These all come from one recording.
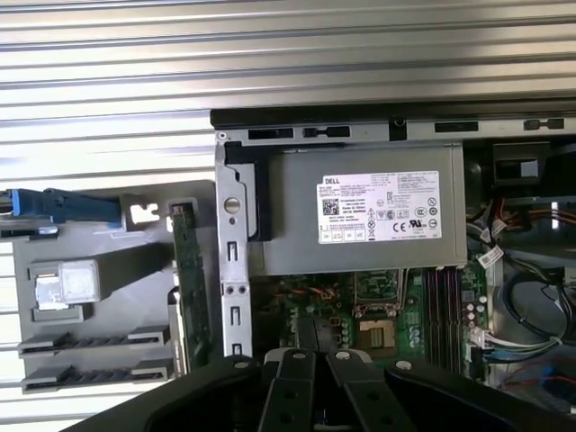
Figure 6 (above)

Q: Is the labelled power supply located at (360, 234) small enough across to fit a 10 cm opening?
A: yes
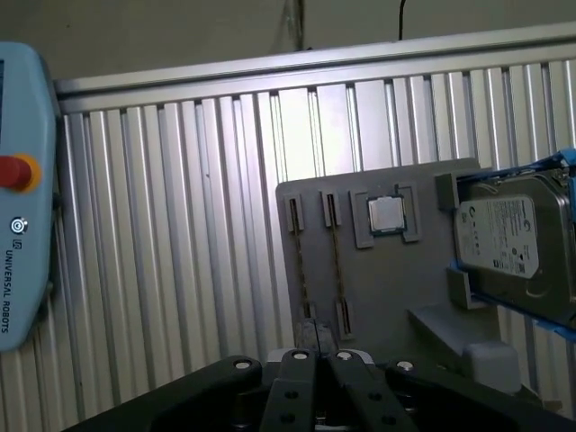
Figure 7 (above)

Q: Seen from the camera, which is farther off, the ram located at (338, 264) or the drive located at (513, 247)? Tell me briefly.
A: The ram is the more distant one.
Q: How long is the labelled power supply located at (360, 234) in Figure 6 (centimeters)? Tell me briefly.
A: It measures roughly 12.1 cm.
